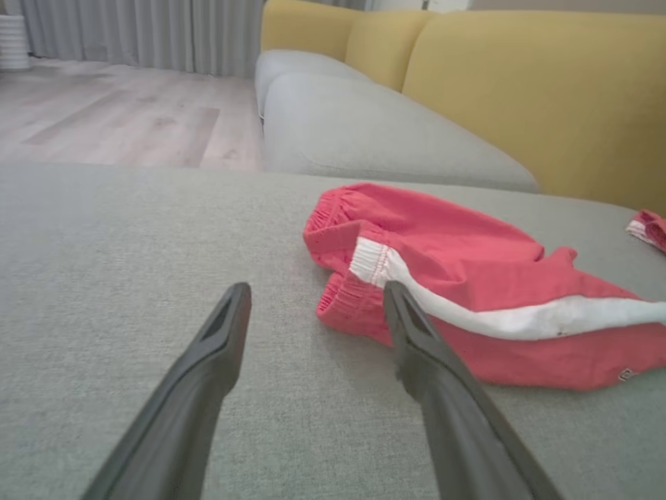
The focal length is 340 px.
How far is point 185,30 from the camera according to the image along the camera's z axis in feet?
9.93

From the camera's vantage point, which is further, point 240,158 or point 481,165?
point 240,158

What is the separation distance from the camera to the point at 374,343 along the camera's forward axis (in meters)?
0.21

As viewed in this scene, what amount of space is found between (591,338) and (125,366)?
0.28m

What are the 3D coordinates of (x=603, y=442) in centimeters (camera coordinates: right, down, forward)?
(15.6, 11.1, 19.1)

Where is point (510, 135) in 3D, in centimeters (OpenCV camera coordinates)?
(46.0, -29.8, 90.8)

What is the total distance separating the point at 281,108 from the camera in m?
1.03

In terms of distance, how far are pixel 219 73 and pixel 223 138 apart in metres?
2.02

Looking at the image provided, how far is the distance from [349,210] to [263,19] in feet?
9.17

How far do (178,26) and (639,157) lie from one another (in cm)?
355.9

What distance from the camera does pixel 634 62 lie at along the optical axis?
63.3cm

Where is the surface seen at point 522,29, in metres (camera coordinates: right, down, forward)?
(0.501, -0.584, 0.923)

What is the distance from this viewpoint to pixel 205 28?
3.05 meters

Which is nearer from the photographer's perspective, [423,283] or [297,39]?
[423,283]

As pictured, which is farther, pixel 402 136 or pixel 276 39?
pixel 276 39

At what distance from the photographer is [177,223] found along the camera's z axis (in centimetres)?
28.9

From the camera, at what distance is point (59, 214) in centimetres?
28.0

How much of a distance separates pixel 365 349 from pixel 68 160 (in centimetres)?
148.6

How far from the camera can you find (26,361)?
0.540ft

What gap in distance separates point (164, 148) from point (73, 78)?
1.68 meters

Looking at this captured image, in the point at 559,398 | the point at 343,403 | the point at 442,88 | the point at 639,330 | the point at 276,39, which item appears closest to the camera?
the point at 343,403

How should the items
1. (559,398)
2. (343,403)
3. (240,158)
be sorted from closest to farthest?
(343,403), (559,398), (240,158)

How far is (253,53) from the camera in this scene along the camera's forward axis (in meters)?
3.23
